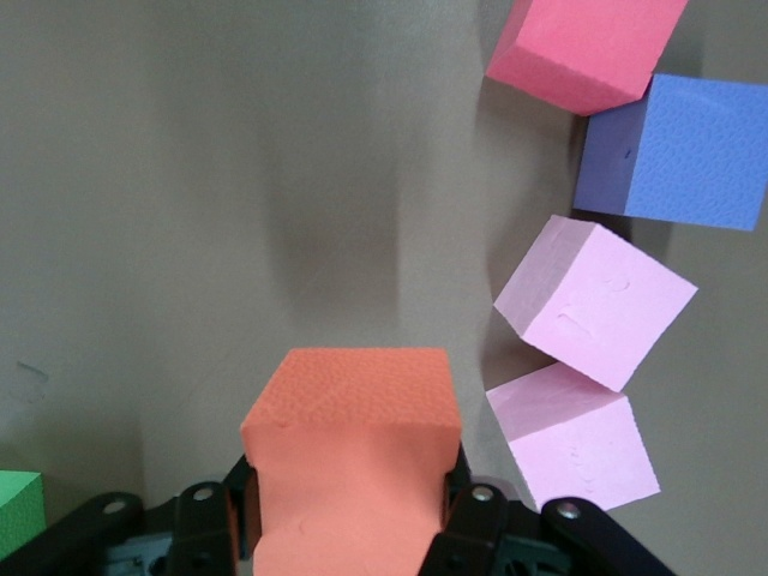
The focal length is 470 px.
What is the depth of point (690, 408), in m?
0.294
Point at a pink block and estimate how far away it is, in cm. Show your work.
Position in the image: (591, 300)
Edge pixels: (524, 258), (654, 342)
Apparent size = sqrt((654 - 524)**2 + (342 - 258)**2) = 155 px
Real size ~ 7.8 cm
Depth = focal length * real size / apparent size = 470 * 7.8 / 155 = 23.7 cm
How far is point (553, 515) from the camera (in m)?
0.107
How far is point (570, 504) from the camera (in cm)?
10.8
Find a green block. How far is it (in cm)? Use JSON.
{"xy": [22, 510], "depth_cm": 28.8}
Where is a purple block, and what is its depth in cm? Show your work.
Position in the image: (569, 429)
Edge pixels: (515, 461), (633, 419)
Apparent size = sqrt((633 - 515)**2 + (461 - 419)**2) = 125 px
Real size ~ 6.2 cm
Depth = focal length * real size / apparent size = 470 * 6.2 / 125 = 23.3 cm
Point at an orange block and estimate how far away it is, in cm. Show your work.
Position in the image: (351, 432)
Edge pixels: (250, 462), (455, 462)
Apparent size = 455 - 250 = 205 px
Real size ~ 5.8 cm
Depth = focal length * real size / apparent size = 470 * 5.8 / 205 = 13.3 cm
